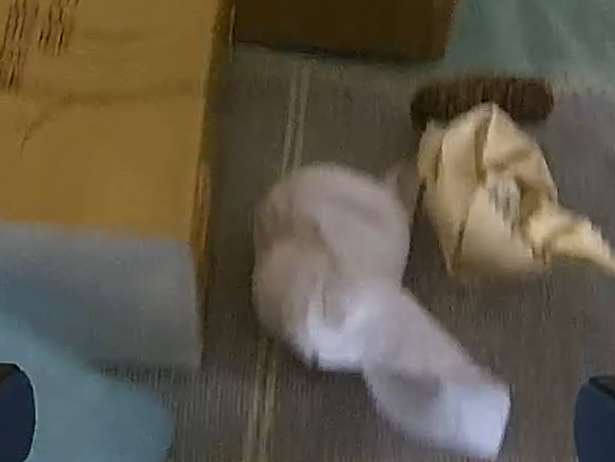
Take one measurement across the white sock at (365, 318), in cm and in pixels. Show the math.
Actual size ≈ 8.3 cm
Opposite edges: (286, 173), (437, 449)
Size in the image = √((437 − 286)² + (449 − 173)²) = 315 px
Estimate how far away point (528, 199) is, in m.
0.23
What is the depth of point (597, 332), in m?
0.23
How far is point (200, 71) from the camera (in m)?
0.21
